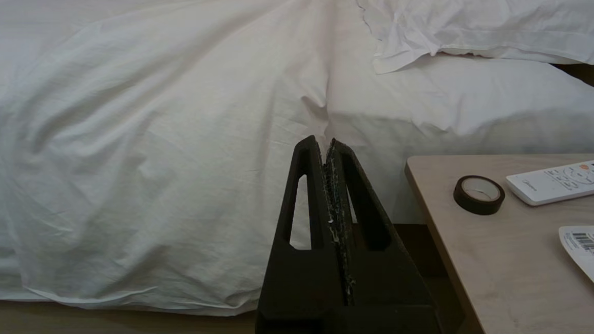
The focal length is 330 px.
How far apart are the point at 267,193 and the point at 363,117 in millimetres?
188

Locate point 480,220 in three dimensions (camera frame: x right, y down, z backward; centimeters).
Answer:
(21.5, 6.3, -38.7)

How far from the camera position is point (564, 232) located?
345 mm

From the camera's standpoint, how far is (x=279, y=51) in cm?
46.4

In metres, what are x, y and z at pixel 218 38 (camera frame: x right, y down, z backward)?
(-0.114, -0.188, -0.484)

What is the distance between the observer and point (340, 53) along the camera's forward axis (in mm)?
619

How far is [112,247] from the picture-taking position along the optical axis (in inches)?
18.50

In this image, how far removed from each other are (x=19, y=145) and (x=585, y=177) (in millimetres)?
724

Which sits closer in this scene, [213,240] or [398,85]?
[213,240]

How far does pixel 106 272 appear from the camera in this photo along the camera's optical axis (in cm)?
49.3

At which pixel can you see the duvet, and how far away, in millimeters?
(151, 132), 436 millimeters

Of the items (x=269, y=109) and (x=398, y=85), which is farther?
(x=398, y=85)

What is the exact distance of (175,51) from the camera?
0.46 metres

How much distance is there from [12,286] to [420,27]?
86.3 cm

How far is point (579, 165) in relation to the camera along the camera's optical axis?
1.460 ft

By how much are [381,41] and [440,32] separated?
12.1cm

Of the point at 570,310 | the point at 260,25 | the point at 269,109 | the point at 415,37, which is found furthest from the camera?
the point at 415,37

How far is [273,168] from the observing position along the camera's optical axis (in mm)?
432
